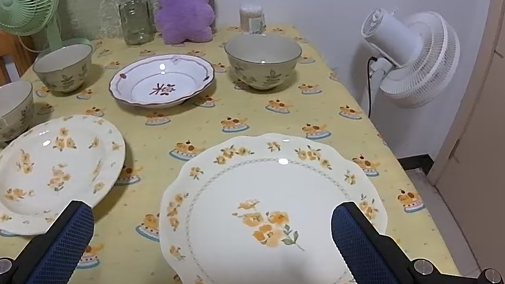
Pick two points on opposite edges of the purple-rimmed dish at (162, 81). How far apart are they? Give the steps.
Real size ≈ 17.5 cm
Opposite edges: (109, 90), (214, 72)
Apparent size = √((214 - 109)² + (90 - 72)²) = 107 px
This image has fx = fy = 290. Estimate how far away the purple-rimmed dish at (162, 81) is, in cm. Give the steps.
Distance = focal length × real size / apparent size = 290 × 17.5 / 107 = 47.4 cm
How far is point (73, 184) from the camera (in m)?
0.319
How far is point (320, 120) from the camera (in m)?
0.405
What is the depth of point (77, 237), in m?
0.091
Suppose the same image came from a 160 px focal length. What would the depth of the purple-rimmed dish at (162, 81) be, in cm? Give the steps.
Distance = focal length × real size / apparent size = 160 × 17.5 / 107 = 26.2 cm
